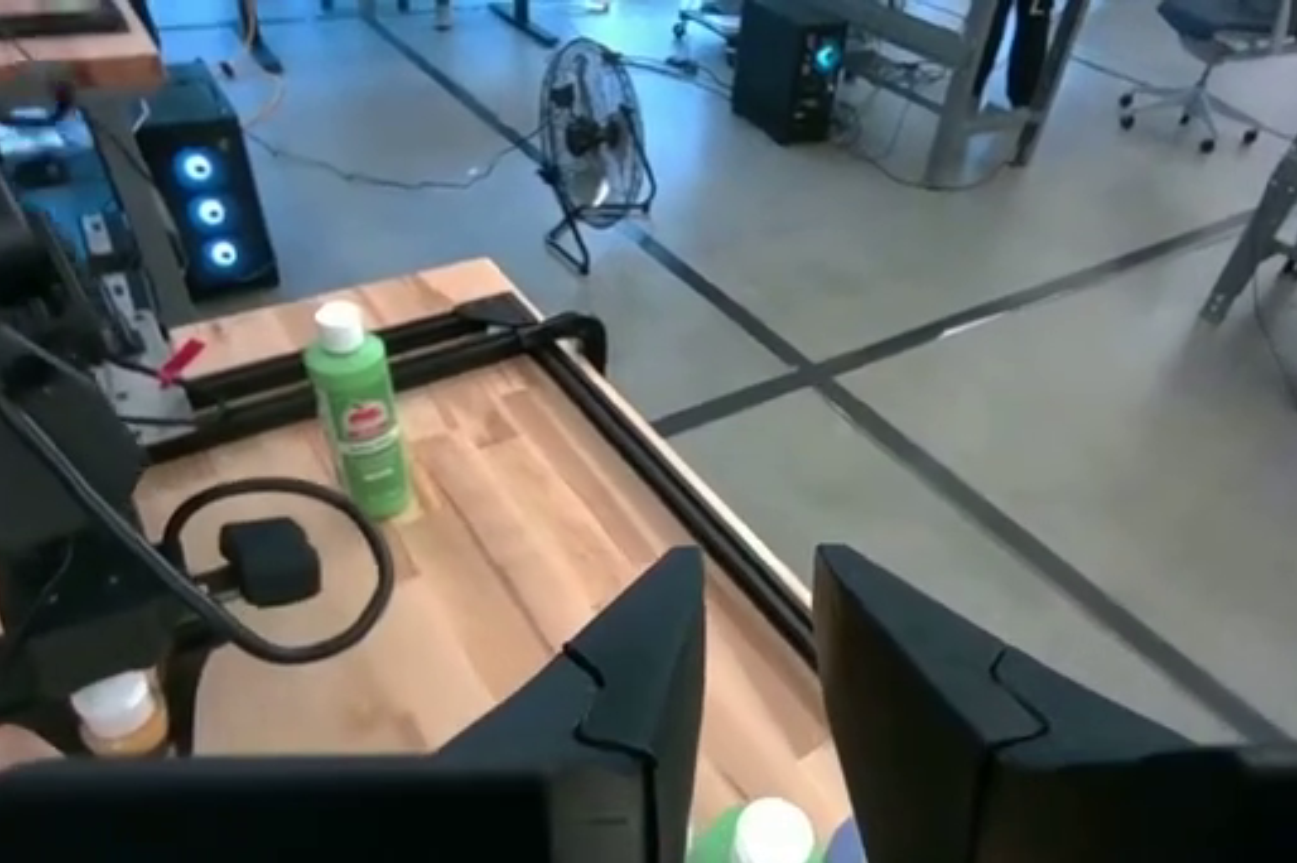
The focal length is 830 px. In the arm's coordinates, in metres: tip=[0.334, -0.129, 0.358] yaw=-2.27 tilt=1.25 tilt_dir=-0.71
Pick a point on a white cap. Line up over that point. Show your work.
White cap: at (770, 854)
Going straight down, the gripper lands: below the picture
Error right in the picture ≈ 0.024 m
Error up in the picture ≈ 0.062 m
Picture right, in the arm's axes = (cos(yaw), sin(yaw)) = (cos(-2.27), sin(-2.27)) = (-0.644, -0.765)
Picture up, in the arm's axes = (-sin(yaw), cos(yaw)) = (0.765, -0.644)
Move = error right · picture right + error up · picture up = 0.024 · (-0.644, -0.765) + 0.062 · (0.765, -0.644) = (0.032, -0.058) m
Goal = tip + move = (0.334, -0.129) + (0.032, -0.058) = (0.366, -0.187) m
Distance to move = √(0.032² + (-0.058)²) = 0.066 m
Lined up already (within 0.02 m)? 0.066 ≥ 0.02, so no
